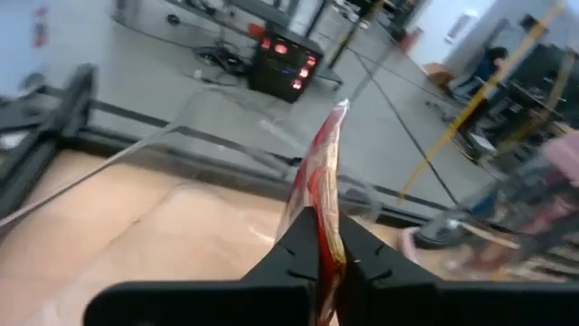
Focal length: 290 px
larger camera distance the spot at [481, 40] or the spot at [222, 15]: the spot at [481, 40]
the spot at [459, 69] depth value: 3.70 m
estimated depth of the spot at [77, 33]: 1.73 m
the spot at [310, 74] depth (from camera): 2.09 m
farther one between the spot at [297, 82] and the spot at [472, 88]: the spot at [472, 88]
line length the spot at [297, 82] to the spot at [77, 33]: 1.39 m
